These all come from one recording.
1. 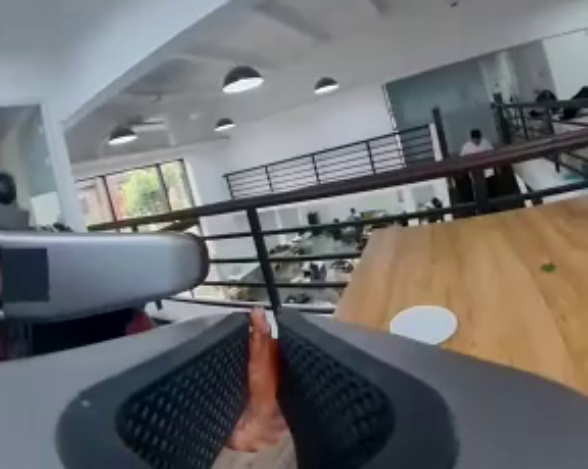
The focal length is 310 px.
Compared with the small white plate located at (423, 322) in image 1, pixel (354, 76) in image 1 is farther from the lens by 15.7 ft.
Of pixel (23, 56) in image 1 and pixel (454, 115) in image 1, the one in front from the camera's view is pixel (23, 56) in image 1.
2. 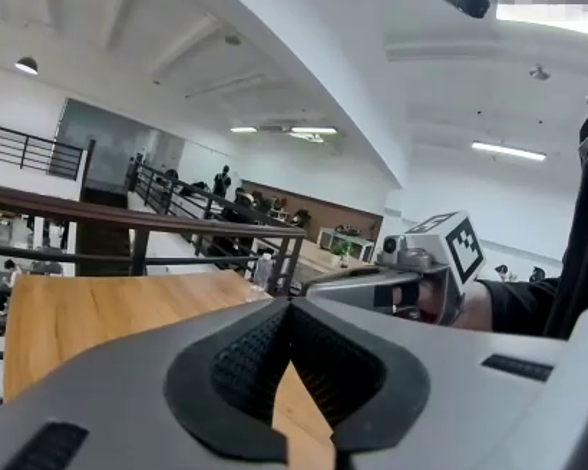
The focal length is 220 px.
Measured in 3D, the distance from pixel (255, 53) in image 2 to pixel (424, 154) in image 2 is 12.7 ft.
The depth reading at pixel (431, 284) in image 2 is 0.6 ft.
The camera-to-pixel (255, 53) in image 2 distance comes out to 8.7 ft.
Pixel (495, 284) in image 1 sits 2.5 ft from the camera.
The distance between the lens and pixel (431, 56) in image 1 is 15.8 ft.
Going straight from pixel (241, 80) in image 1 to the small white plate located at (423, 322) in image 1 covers 10.2 ft.
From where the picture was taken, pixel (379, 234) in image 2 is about 15.1 ft away.
